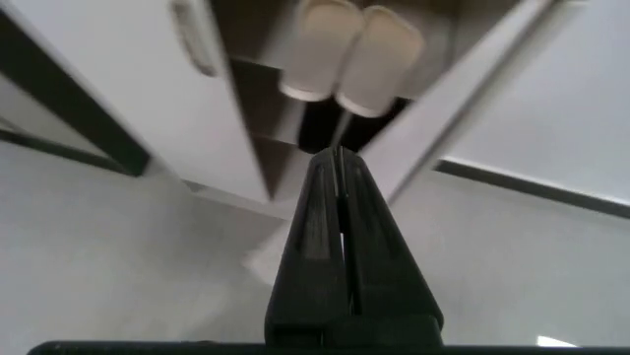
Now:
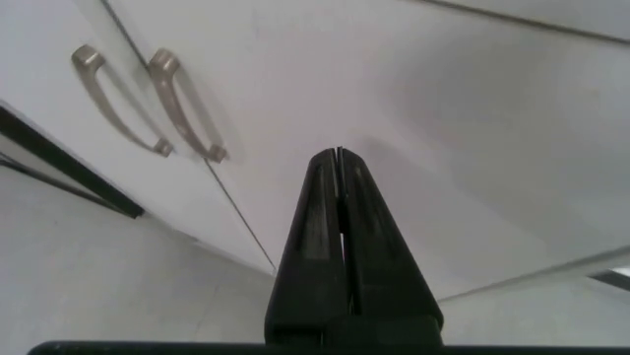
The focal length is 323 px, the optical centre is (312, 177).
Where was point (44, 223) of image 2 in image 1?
[51, 189]
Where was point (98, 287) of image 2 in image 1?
[113, 239]
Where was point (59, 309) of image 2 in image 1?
[80, 260]
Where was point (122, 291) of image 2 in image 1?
[135, 240]
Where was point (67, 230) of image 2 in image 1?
[74, 193]
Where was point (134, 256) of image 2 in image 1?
[142, 211]
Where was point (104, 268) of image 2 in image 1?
[116, 223]
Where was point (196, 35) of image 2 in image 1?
out of view
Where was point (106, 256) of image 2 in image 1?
[116, 213]
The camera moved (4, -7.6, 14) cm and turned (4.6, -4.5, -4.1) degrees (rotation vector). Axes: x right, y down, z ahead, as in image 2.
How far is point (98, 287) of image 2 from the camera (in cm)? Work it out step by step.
Same point in image 1: (113, 239)
Lens distortion: small
Corrected for the turn = (113, 239) rotated by (-4.6, 4.5, 4.1) degrees = (139, 250)
Disparity in x = 139 - 98 = 41 px
Pixels from centre = 139 - 312 = -173 px
Depth = (focal length × move right - pixels from centre × move ahead) / disparity = (323 × 4 - (-173) × 14) / 41 = (1292 - (-2422)) / 41 = 3714 / 41 = 90.6 cm
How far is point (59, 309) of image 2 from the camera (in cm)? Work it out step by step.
Same point in image 1: (80, 260)
Lens distortion: small
Corrected for the turn = (80, 260) rotated by (-4.6, 4.5, 4.1) degrees = (106, 268)
Disparity in x = 106 - 59 = 47 px
Pixels from centre = 106 - 312 = -206 px
Depth = (focal length × move right - pixels from centre × move ahead) / disparity = (323 × 4 - (-206) × 14) / 47 = (1292 - (-2884)) / 47 = 4176 / 47 = 88.9 cm
